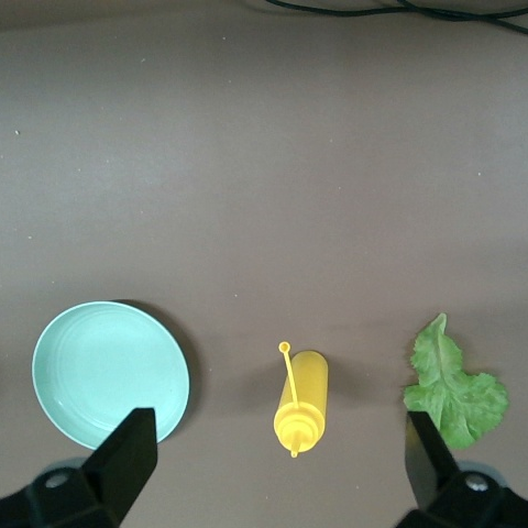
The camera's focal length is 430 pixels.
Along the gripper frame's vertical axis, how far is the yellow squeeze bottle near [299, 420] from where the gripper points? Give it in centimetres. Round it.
10 down
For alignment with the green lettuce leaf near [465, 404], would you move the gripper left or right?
right
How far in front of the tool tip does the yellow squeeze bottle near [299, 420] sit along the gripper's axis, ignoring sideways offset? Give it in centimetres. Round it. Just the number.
21
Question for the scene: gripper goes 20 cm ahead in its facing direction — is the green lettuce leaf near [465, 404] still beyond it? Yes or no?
Yes
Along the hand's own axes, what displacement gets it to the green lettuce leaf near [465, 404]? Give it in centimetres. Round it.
20 right / 15 down / 33 forward
